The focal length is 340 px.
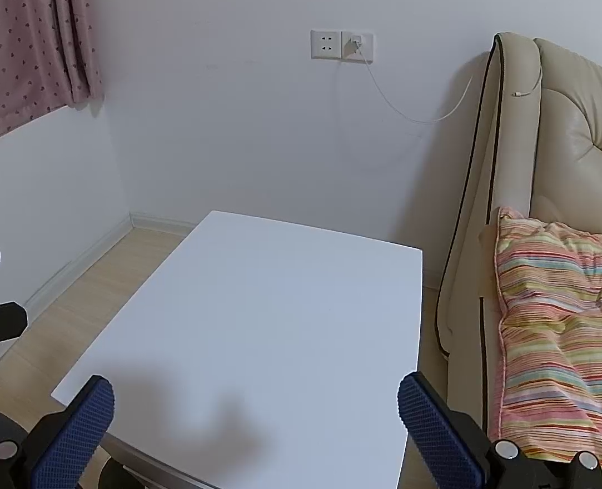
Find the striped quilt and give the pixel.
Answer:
[597,356]

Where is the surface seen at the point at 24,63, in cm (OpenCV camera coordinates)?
(-91.8, -68.3, 77.6)

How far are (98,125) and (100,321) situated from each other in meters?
0.766

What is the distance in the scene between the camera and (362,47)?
2.675ft

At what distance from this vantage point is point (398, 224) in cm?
108.2

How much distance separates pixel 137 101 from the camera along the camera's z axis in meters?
1.086

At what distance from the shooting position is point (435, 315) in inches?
38.61

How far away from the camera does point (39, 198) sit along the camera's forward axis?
0.930m

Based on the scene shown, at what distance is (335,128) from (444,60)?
15.19 inches

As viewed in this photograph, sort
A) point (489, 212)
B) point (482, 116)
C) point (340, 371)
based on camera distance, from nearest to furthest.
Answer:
1. point (340, 371)
2. point (489, 212)
3. point (482, 116)

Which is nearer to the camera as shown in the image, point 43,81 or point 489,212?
point 489,212

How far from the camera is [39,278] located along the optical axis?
975mm

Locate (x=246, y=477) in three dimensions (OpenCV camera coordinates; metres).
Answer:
(-0.039, 0.188, 0.229)

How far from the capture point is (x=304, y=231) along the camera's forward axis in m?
0.524

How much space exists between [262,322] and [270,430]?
131 mm

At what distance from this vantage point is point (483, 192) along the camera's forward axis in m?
0.734

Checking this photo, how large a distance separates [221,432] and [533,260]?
1.935 feet

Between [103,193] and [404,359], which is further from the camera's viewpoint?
[103,193]
